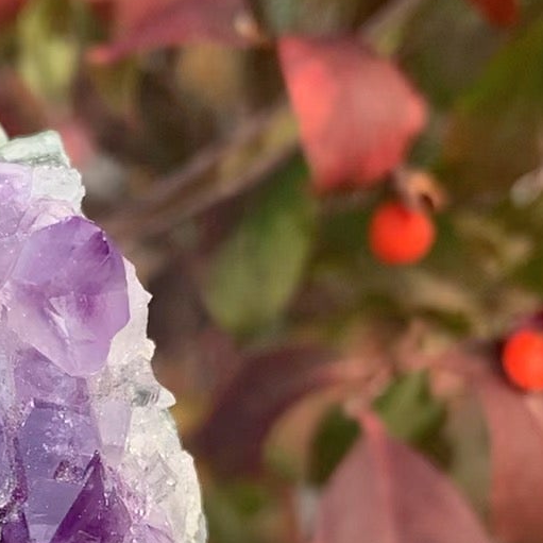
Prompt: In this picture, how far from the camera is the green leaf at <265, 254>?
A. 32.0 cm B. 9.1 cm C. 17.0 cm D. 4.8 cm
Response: A

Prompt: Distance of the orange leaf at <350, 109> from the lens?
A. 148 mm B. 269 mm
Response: B

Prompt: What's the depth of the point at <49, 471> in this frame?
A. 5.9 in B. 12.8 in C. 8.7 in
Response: C

